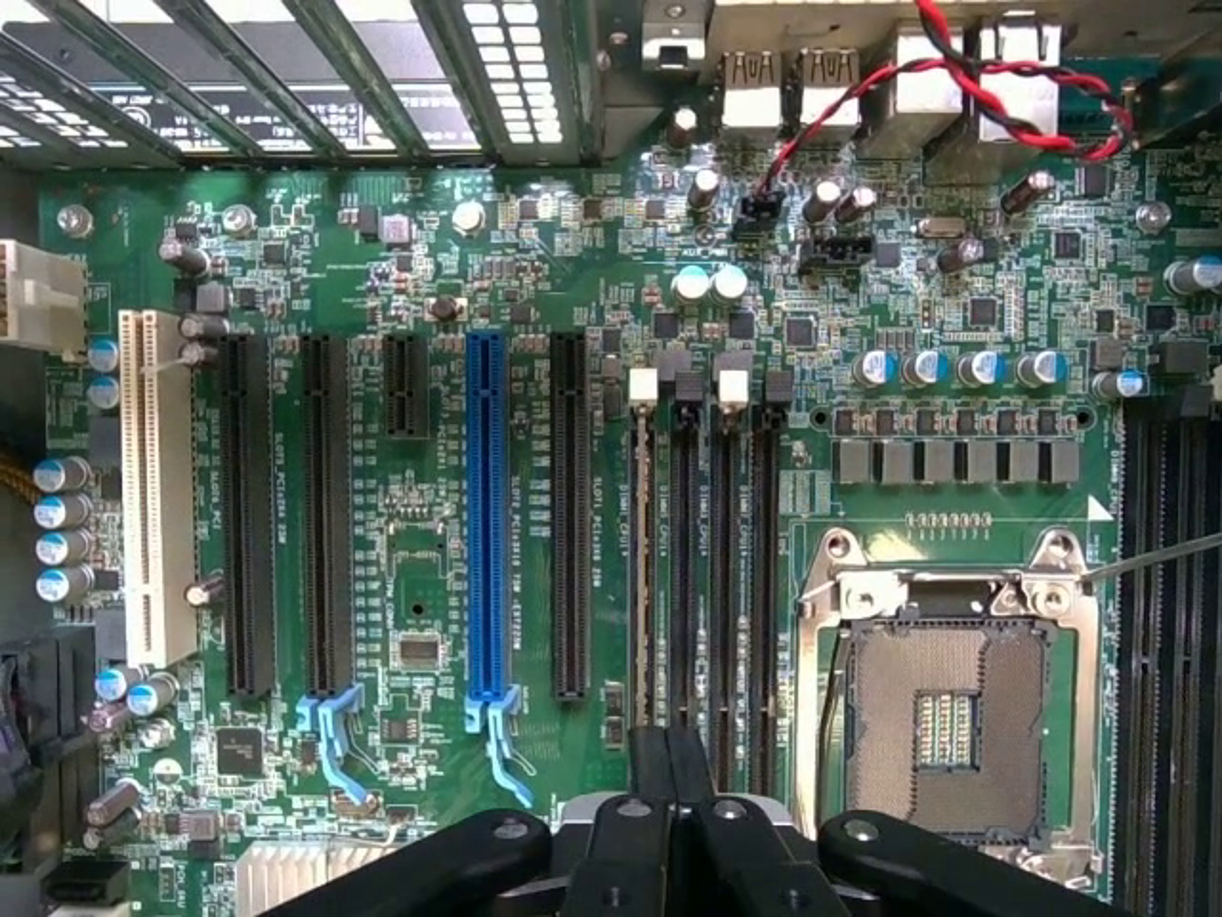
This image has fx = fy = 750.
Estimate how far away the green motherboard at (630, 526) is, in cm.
19.3
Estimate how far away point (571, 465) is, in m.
0.188
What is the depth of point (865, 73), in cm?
17.3
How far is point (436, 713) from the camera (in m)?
0.195
